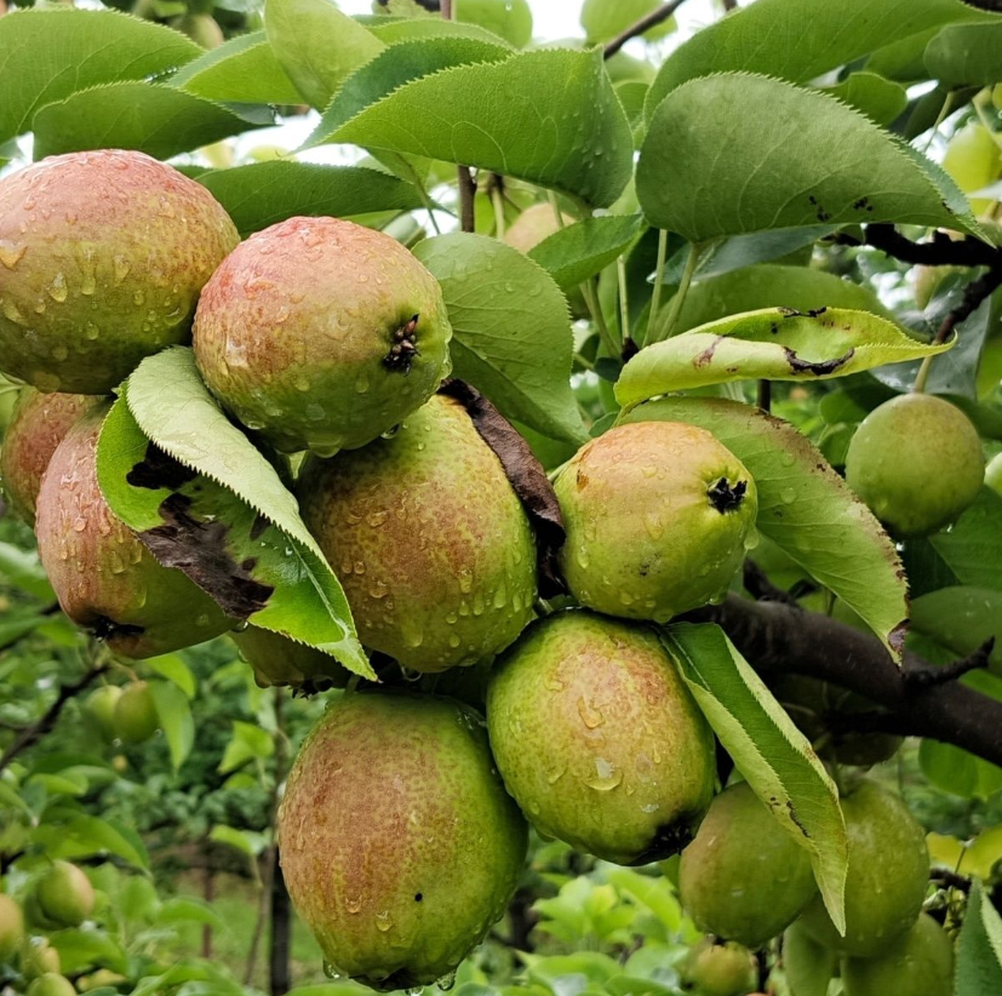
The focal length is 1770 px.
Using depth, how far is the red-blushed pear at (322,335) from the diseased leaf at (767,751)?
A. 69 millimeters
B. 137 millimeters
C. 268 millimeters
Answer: B
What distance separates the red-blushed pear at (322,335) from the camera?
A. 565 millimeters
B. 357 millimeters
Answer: B
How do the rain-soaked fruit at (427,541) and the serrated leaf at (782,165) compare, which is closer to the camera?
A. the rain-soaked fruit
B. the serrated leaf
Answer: A
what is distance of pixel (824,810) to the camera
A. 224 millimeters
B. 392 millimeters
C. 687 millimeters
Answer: B
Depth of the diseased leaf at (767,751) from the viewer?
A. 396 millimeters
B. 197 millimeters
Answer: A
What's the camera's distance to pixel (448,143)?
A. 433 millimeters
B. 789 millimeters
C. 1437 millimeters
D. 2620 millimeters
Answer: A
